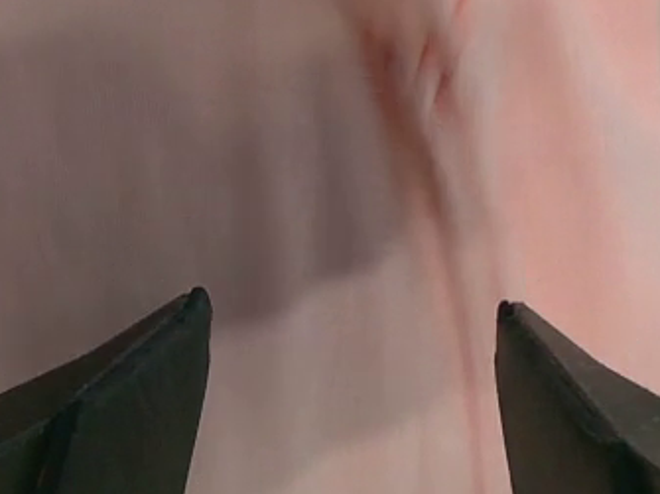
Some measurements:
Prompt: Need to know how much deeper point (x=365, y=369) is than point (x=26, y=124).
Response: Close to 6.0 cm.

Prompt: Depth-wise, which is further back, point (x=485, y=109) or point (x=85, y=433)?
Response: Looks like point (x=485, y=109).

Prompt: How far off is point (x=282, y=205) from whoever took this picture?
Response: The camera is 17.1 cm from point (x=282, y=205).

Prompt: In this picture, how far from the camera is point (x=129, y=345)?
Response: 11.8 cm.

Prompt: What is the depth value of point (x=243, y=365)?
Response: That's 18.1 cm.

Prompt: Say how far point (x=485, y=109) is from point (x=129, y=345).
Response: Straight line: 10.9 cm.

